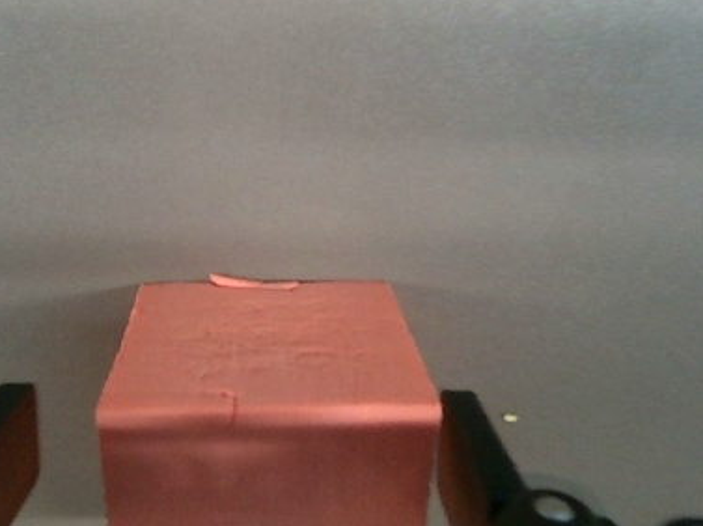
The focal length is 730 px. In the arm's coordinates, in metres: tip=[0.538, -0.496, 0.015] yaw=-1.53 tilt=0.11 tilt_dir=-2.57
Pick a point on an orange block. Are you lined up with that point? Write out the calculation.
Orange block: pixel (265, 377)
Going straight down, the gripper lands at: (238, 434)
Error right in the picture ≈ 0.006 m
Error up in the picture ≈ 0.027 m
Picture right, in the arm's axes = (cos(yaw), sin(yaw)) = (cos(-1.53), sin(-1.53)) = (0.041, -0.999)
Picture up, in the arm's axes = (-sin(yaw), cos(yaw)) = (0.999, 0.041)
Move = error right * picture right + error up * picture up = 0.006 * (0.041, -0.999) + 0.027 * (0.999, 0.041) = (0.027, -0.005) m
Goal = tip + move = (0.538, -0.496) + (0.027, -0.005) = (0.565, -0.501) m
Distance to move = sqrt(0.027^2 + (-0.005)^2) = 0.027 m
Lined up (within 0.02 m)? 0.027 >= 0.02, so no
